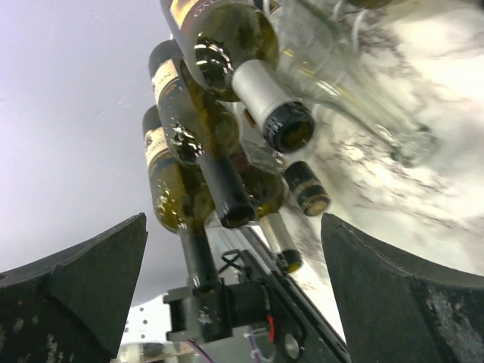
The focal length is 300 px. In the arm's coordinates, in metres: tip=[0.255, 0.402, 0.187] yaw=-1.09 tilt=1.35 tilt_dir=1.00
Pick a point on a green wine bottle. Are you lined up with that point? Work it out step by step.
Green wine bottle: at (180, 194)
Going straight down, the gripper lands at: (446, 219)
Gap right in the picture ≈ -0.191 m
Gap up in the picture ≈ 0.034 m
Picture right, in the arm's axes = (cos(yaw), sin(yaw)) = (cos(-1.09), sin(-1.09)) = (0.462, -0.887)
Picture up, in the arm's axes = (-sin(yaw), cos(yaw)) = (0.887, 0.462)
Move = gap right · picture right + gap up · picture up = -0.191 · (0.462, -0.887) + 0.034 · (0.887, 0.462) = (-0.058, 0.185) m
Goal = tip + move = (0.255, 0.402) + (-0.058, 0.185) = (0.197, 0.587) m
Length of the move = √((-0.058)² + 0.185²) = 0.194 m
Lined up (within 0.02 m)? 0.194 ≥ 0.02, so no
